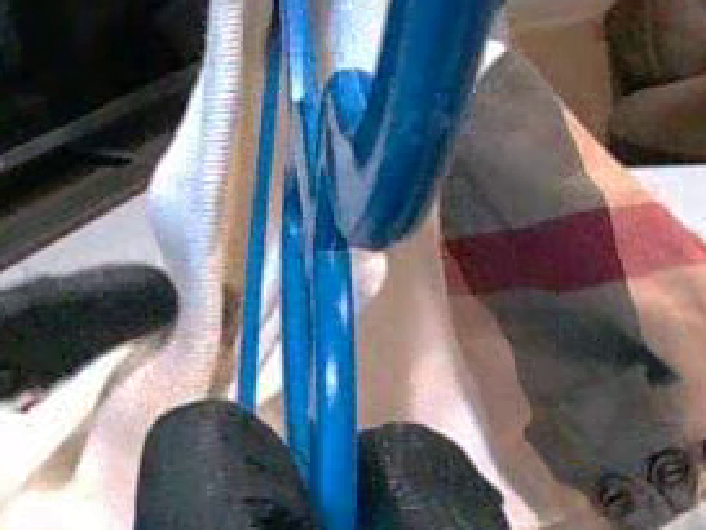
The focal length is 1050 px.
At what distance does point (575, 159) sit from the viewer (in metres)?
0.255

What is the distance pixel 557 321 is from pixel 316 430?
0.588 feet

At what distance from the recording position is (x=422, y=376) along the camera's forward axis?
28.2 centimetres

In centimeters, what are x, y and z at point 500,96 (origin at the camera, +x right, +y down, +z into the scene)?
(3.3, -3.8, 25.2)

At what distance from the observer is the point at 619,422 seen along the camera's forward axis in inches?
10.46

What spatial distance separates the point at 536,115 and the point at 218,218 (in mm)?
83

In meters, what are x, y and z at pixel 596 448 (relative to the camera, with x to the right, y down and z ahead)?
(0.061, 0.047, 0.271)

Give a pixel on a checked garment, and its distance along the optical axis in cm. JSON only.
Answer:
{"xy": [590, 280], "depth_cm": 25.5}

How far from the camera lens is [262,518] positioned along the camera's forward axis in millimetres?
71

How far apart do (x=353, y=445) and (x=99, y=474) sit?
172 mm

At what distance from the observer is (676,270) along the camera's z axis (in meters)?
0.255

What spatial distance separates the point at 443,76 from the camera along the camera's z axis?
61 mm

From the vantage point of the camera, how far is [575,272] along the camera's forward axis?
0.256 m

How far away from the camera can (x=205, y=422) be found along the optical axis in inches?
3.29
